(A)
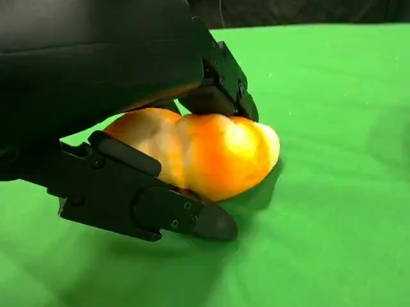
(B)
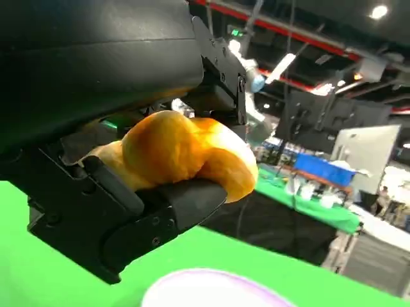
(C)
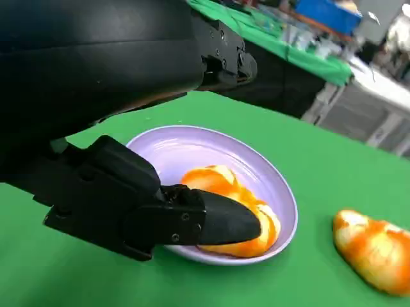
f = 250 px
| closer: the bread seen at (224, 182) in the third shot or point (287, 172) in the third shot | the bread seen at (224, 182) in the third shot |
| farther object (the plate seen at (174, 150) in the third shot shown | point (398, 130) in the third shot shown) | point (398, 130) in the third shot shown |
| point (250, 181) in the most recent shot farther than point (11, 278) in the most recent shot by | 15.7 centimeters |
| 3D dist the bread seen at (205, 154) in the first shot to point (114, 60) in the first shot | 6.1 centimeters |
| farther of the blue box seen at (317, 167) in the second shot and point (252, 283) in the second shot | the blue box seen at (317, 167) in the second shot |
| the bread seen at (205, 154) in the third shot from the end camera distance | 11.6 centimeters |
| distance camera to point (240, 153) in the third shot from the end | 12.2 centimeters |
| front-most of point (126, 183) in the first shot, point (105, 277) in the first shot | point (126, 183) in the first shot |
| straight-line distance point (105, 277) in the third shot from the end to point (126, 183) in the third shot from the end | 6.9 centimeters |
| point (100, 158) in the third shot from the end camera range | 8.1 centimeters |
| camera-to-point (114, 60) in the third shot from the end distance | 6.5 centimeters |
